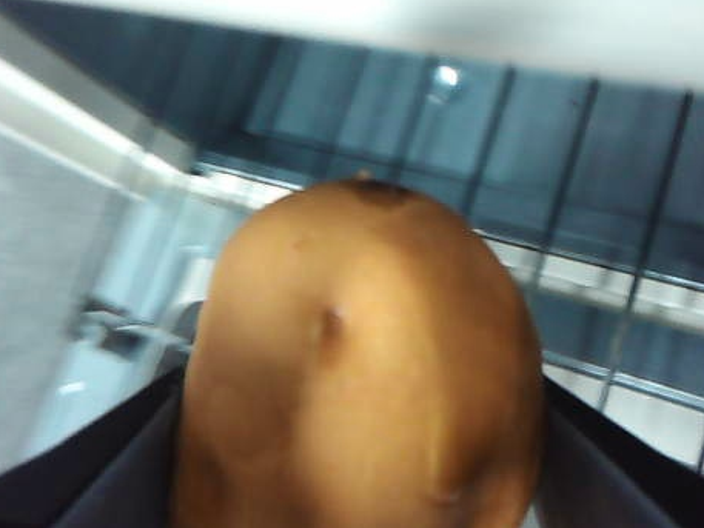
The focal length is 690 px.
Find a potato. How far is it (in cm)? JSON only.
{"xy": [362, 414], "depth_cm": 8.5}
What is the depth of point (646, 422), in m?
0.23
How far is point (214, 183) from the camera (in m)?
0.26
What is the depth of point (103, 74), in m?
0.20
